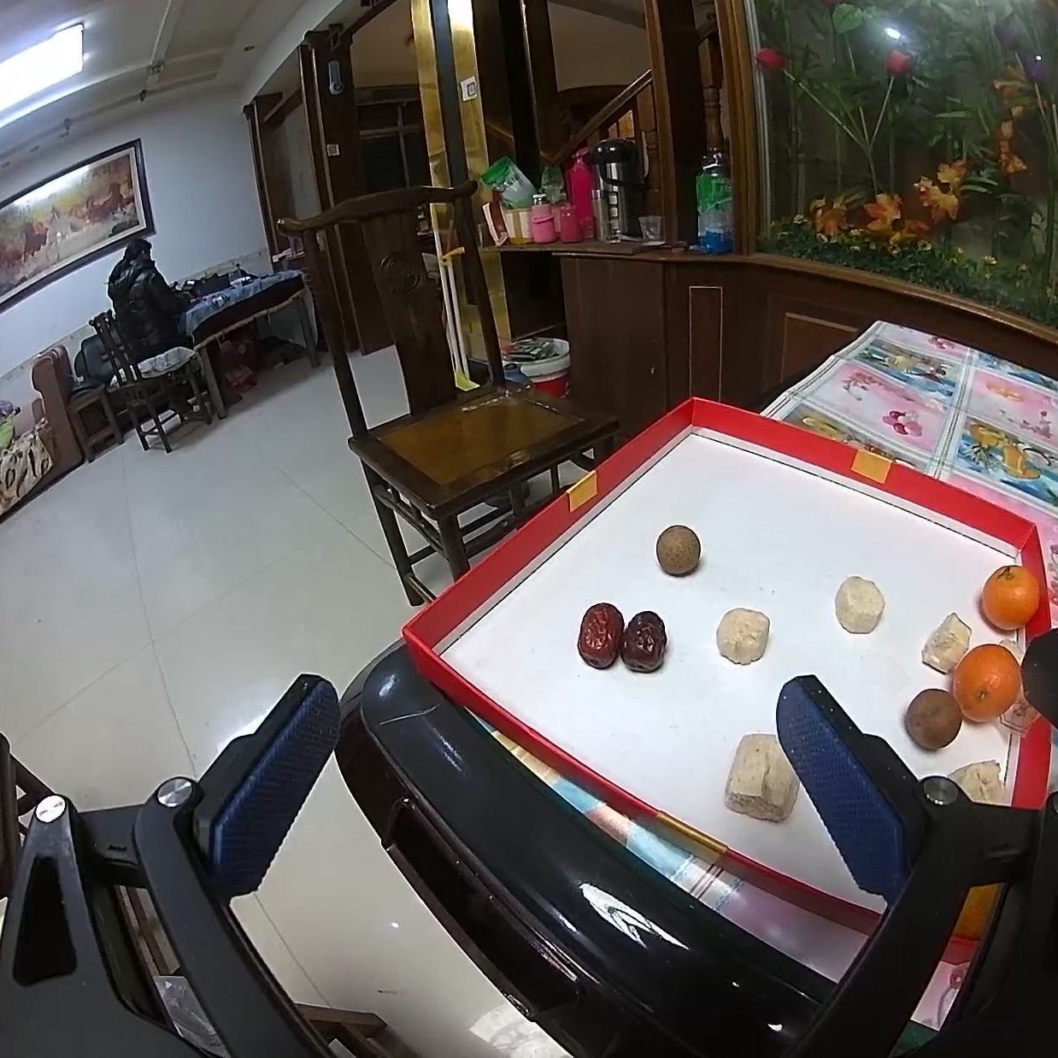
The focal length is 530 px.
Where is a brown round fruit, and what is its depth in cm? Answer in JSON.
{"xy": [931, 716], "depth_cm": 15.8}
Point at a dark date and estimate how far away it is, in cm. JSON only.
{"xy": [599, 635], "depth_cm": 21.2}
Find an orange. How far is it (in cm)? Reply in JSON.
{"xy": [989, 670], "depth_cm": 15.9}
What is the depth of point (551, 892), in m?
0.149
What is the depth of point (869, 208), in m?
1.026
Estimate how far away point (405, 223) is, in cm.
95.7
